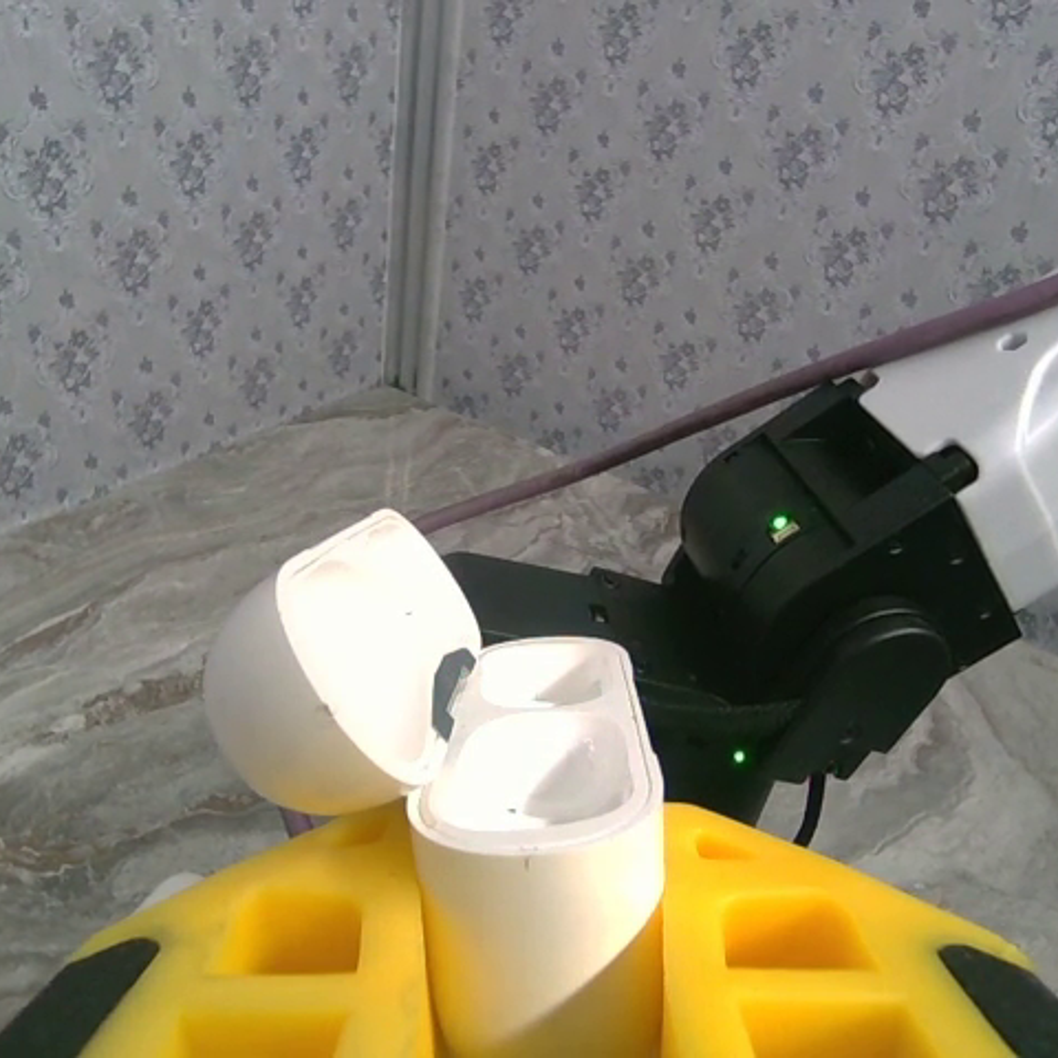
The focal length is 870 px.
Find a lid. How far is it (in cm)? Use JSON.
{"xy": [338, 666], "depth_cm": 6.7}
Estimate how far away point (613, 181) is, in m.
0.773
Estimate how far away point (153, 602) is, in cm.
56.5
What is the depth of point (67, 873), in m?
0.394
